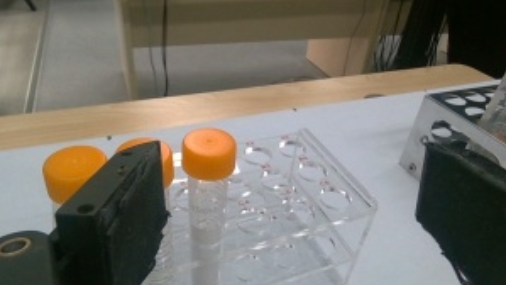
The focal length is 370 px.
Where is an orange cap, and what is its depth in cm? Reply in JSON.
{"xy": [207, 145], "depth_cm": 13.9}
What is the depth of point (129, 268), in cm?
7.6
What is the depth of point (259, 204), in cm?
19.0
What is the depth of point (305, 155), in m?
0.227
